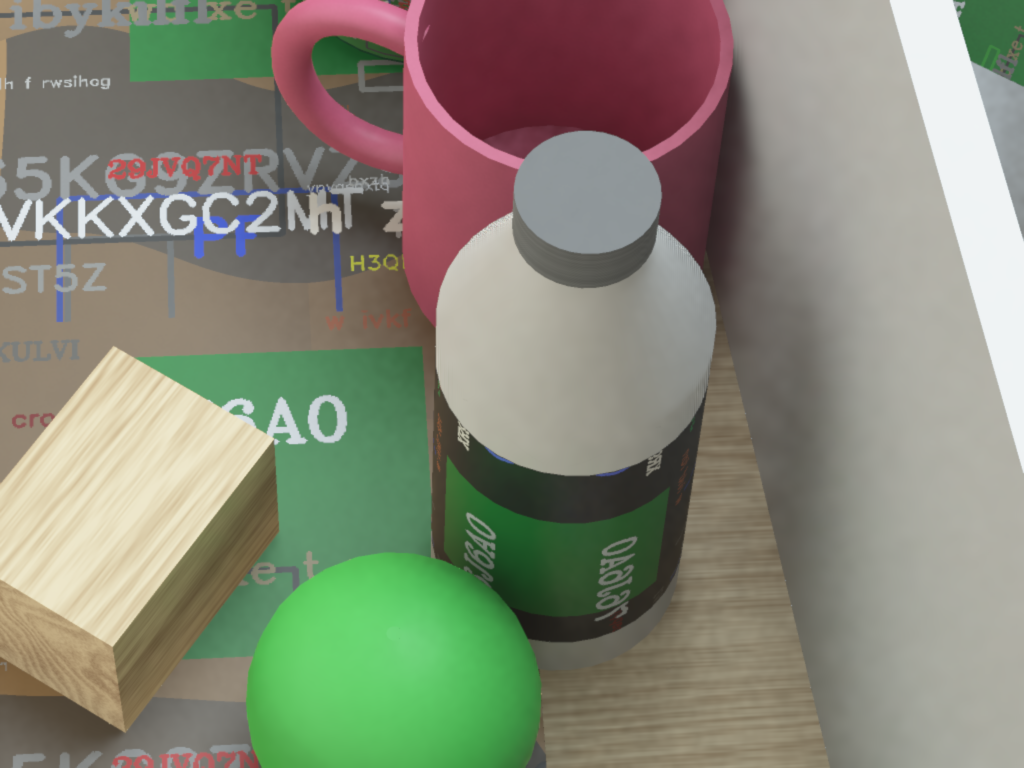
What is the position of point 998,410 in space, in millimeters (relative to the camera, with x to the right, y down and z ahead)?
(86, 5, 620)

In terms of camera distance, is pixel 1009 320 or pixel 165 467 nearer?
pixel 1009 320

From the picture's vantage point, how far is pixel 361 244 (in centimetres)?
89.0

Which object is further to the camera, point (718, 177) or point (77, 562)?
point (718, 177)

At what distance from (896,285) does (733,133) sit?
0.155 meters

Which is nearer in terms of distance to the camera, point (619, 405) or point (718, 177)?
point (619, 405)

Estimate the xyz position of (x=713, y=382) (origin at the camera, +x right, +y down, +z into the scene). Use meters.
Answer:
(0.050, 0.000, 0.872)

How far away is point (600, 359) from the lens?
2.380 feet

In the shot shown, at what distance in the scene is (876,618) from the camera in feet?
2.447

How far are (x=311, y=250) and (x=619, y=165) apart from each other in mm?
192

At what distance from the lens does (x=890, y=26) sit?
26.07 inches

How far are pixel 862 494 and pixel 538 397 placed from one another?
0.073 m

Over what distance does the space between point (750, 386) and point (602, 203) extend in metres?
0.159

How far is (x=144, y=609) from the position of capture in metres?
0.787

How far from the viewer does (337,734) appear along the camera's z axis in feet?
2.485

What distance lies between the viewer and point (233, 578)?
83.4 centimetres

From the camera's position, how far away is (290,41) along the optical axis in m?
0.845

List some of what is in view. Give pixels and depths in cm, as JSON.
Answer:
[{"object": "bottle", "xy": [572, 401], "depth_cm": 73.0}]
